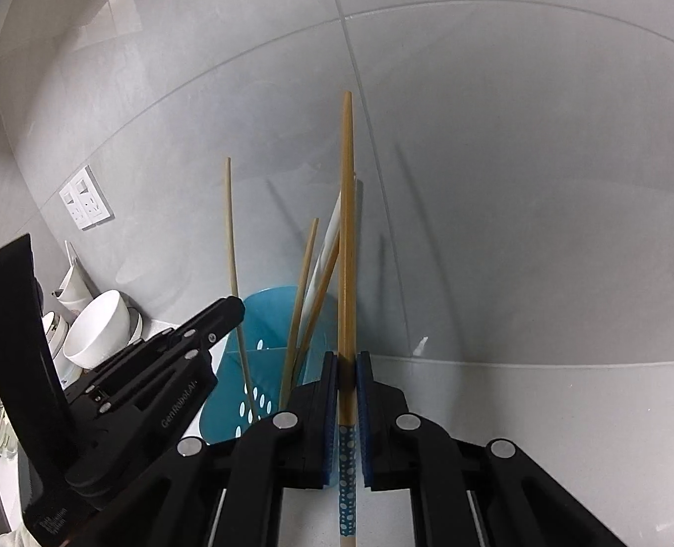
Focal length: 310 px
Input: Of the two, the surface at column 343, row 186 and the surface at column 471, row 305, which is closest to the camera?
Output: The surface at column 343, row 186.
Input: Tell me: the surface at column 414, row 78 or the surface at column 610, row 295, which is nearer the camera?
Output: The surface at column 414, row 78 is nearer the lens.
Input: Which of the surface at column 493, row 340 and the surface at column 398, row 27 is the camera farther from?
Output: That would be the surface at column 493, row 340.
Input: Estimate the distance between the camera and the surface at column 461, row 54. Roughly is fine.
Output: It's roughly 13 centimeters from the lens.
